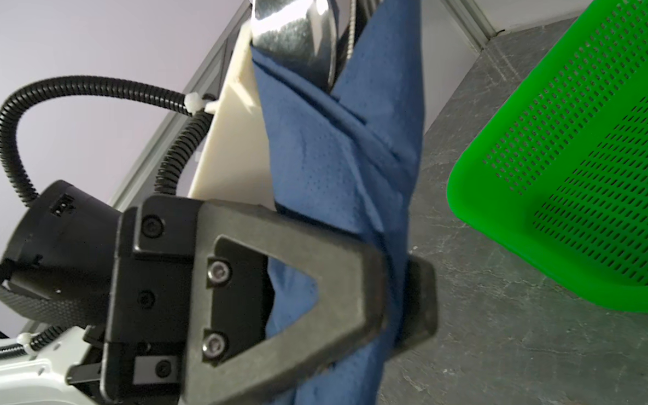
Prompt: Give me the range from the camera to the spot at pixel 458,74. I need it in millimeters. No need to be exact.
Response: 793

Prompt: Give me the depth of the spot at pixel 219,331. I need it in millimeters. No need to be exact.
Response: 110

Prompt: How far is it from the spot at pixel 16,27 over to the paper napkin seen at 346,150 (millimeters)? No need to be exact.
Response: 665

